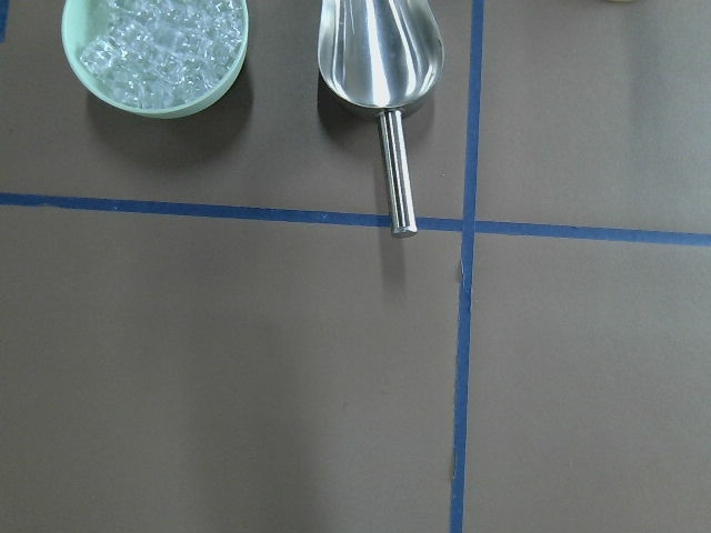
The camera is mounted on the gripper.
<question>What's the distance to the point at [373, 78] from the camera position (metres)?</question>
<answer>Depth: 0.401 metres.</answer>
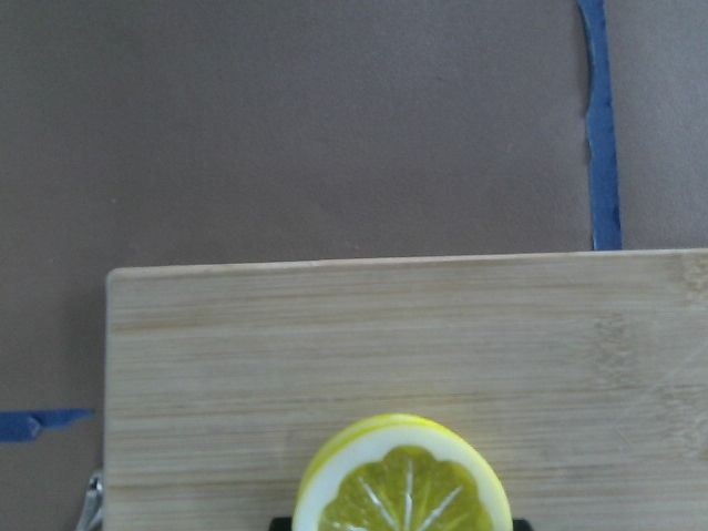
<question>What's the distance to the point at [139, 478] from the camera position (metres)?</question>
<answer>Depth: 0.155 metres.</answer>
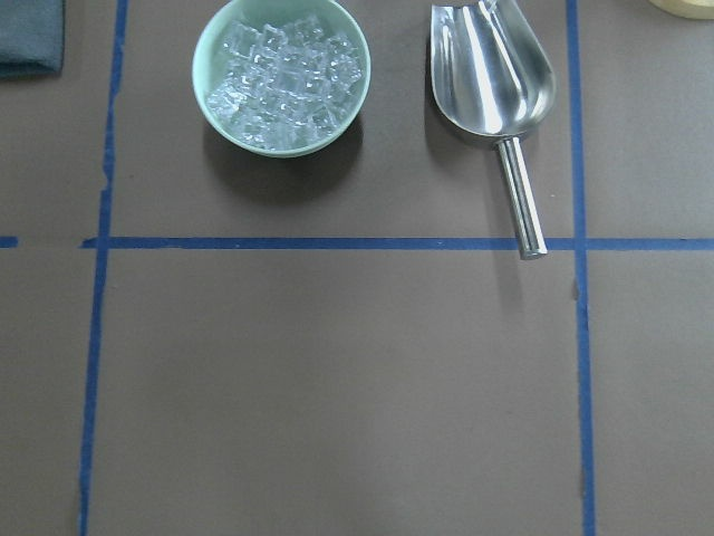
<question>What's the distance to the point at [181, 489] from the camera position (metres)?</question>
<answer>Depth: 0.411 metres.</answer>
